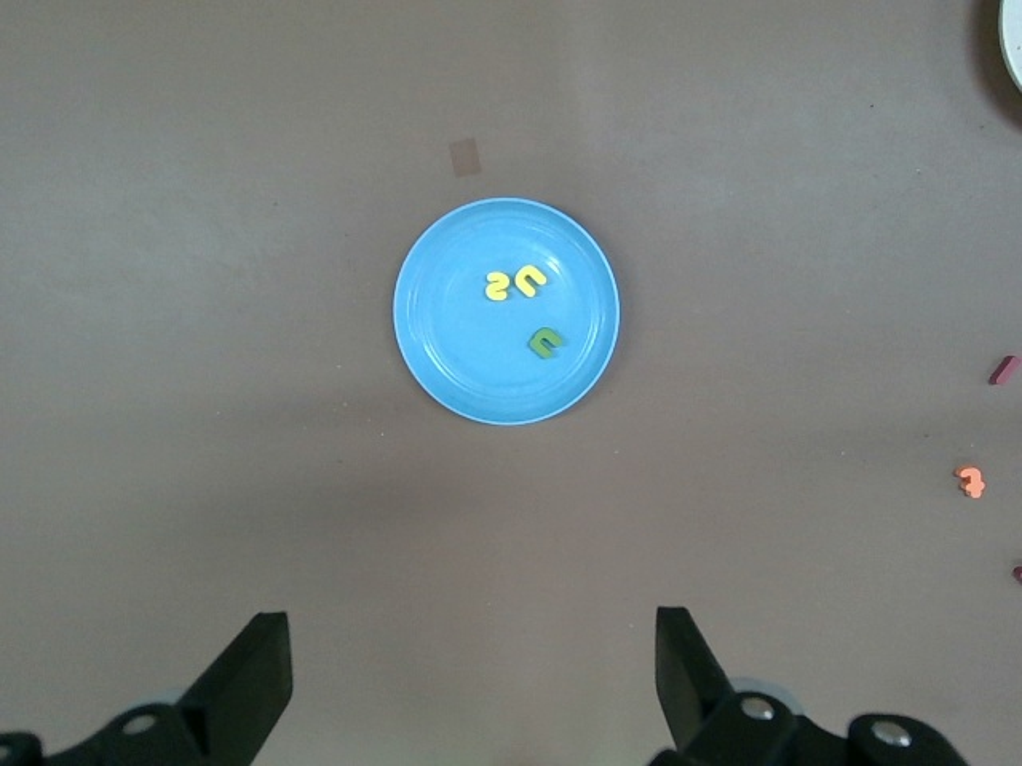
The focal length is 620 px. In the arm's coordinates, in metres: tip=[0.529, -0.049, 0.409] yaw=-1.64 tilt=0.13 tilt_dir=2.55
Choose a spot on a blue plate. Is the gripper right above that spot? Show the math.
Blue plate: pixel (505, 358)
Where the gripper would land: (534, 367)
Offset right in the image ≈ -0.026 m
Offset up in the image ≈ 0.008 m
Image right, in the arm's axes = (cos(yaw), sin(yaw)) = (cos(-1.64), sin(-1.64)) = (-0.069, -0.998)
Image up, in the arm's axes = (-sin(yaw), cos(yaw)) = (0.998, -0.069)
Move = offset right · image right + offset up · image up = -0.026 · (-0.069, -0.998) + 0.008 · (0.998, -0.069) = (0.010, 0.025) m
New position = tip + move = (0.529, -0.049) + (0.010, 0.025) = (0.539, -0.024) m
Distance to move = √(0.010² + 0.025²) = 0.027 m
Lined up (within 0.02 m)? 0.027 ≥ 0.02, so no
